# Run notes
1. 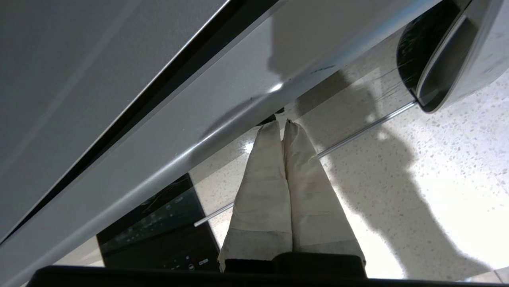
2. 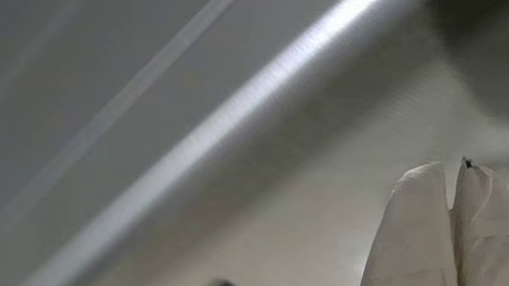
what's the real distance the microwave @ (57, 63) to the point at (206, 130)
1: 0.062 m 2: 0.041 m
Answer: 1
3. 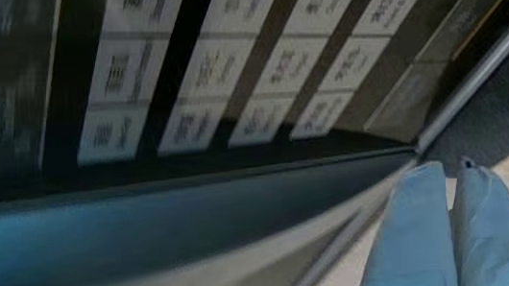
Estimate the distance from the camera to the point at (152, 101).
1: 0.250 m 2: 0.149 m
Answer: 2
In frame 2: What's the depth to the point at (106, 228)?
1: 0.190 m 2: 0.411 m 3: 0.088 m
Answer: 1
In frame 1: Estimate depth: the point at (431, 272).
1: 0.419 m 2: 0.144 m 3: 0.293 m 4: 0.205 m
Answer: 3
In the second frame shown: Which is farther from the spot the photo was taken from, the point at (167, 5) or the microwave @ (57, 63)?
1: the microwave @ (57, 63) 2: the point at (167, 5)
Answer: 1
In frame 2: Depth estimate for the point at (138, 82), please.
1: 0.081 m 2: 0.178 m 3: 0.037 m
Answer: 2
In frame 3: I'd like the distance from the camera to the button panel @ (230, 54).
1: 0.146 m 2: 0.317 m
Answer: 1
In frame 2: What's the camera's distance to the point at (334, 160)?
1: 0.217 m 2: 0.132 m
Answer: 1
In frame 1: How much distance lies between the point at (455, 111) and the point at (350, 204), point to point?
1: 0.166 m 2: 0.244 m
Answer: 1
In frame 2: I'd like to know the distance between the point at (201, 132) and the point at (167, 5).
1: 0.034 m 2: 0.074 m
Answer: 1
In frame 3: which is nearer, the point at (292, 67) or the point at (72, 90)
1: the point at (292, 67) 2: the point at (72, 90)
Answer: 2
